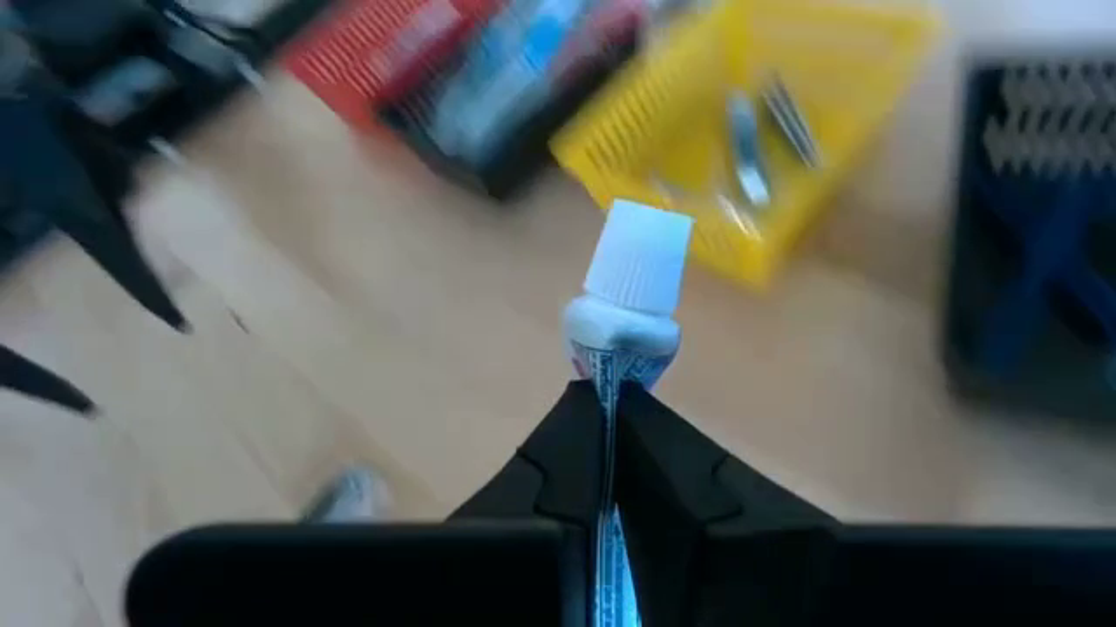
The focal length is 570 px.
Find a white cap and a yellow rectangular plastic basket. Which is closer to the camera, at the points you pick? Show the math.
White cap: pixel (633, 277), depth ~ 10.7 cm
Yellow rectangular plastic basket: pixel (640, 141), depth ~ 30.5 cm
Depths: 10.7 < 30.5
Closer: white cap
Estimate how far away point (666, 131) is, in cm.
31.6
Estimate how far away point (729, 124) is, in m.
0.31
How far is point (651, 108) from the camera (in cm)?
30.1
